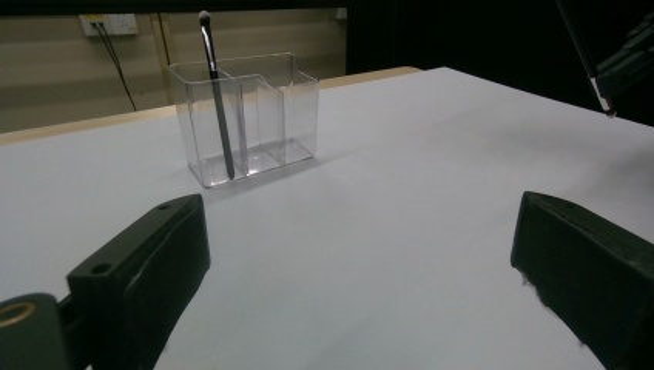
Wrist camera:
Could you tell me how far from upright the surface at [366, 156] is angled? about 90 deg
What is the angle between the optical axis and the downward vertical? about 56 deg
